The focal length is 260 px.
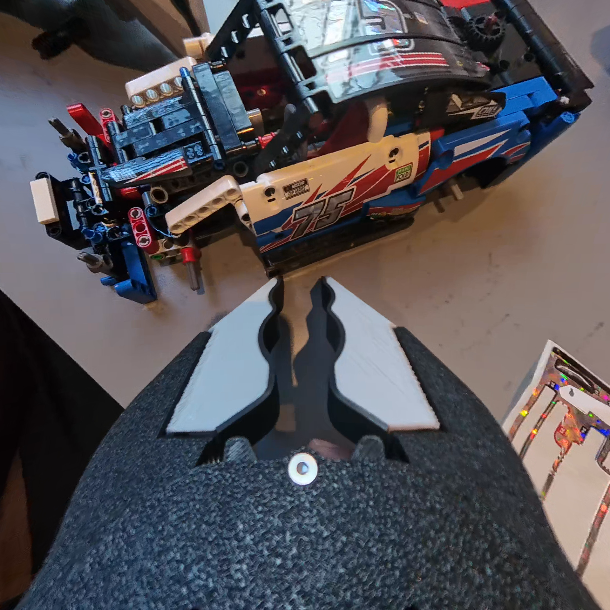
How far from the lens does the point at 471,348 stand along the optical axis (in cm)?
15.3

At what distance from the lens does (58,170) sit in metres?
0.162

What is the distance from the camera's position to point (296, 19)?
10.8cm

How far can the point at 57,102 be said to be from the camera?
0.564 ft

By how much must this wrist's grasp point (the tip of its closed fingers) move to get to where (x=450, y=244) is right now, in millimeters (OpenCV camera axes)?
(96, -25, 15)

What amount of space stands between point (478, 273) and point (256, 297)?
14.3 cm

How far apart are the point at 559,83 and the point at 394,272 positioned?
132mm

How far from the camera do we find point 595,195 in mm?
182

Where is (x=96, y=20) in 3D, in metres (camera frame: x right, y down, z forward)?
(-0.154, -0.209, 0.188)

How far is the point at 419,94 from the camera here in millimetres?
114

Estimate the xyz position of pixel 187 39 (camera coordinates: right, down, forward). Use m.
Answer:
(-0.059, -0.134, 0.129)

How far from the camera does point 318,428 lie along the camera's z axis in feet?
0.455

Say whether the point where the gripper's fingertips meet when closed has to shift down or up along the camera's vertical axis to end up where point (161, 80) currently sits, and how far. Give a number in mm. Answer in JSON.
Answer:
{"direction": "up", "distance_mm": 99}

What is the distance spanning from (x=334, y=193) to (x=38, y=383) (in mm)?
273

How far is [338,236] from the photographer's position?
0.503 feet

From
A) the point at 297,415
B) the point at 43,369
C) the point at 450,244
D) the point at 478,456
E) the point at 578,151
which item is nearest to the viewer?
the point at 478,456

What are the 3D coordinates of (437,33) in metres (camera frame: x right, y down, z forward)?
(0.060, -0.124, 0.116)

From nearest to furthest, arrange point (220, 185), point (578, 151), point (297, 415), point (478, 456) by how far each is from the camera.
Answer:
point (478, 456) → point (220, 185) → point (297, 415) → point (578, 151)

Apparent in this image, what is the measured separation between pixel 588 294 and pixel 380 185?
15.7cm

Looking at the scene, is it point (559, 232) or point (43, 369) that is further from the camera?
point (43, 369)

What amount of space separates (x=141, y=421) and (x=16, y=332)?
0.254 m

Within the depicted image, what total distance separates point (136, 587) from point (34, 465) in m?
0.259

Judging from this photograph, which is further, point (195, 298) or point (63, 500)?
point (63, 500)

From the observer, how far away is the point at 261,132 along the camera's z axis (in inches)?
5.32

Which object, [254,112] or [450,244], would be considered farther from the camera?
[450,244]

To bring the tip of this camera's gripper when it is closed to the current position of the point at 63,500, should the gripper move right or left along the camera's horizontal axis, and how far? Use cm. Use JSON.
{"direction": "left", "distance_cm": 19.1}

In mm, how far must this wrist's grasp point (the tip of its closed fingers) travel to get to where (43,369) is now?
233
